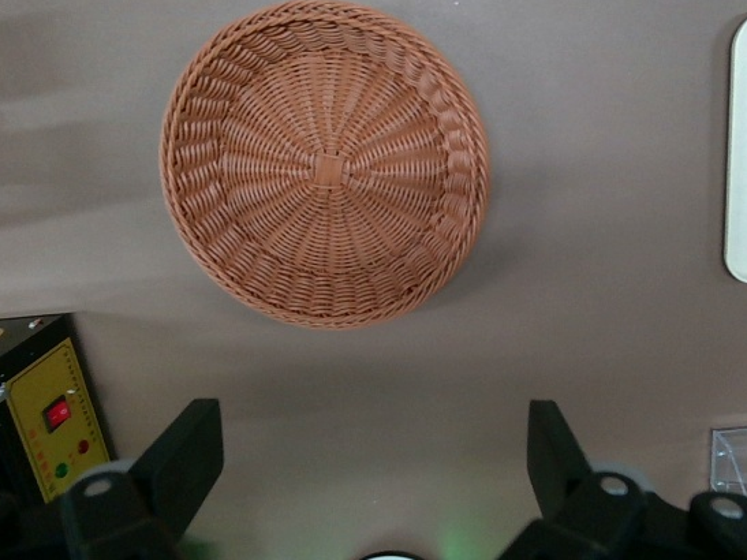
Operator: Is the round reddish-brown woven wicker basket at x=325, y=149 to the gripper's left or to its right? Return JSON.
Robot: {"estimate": "left"}
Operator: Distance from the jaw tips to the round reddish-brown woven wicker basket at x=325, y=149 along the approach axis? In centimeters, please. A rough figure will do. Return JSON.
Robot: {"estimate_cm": 35}
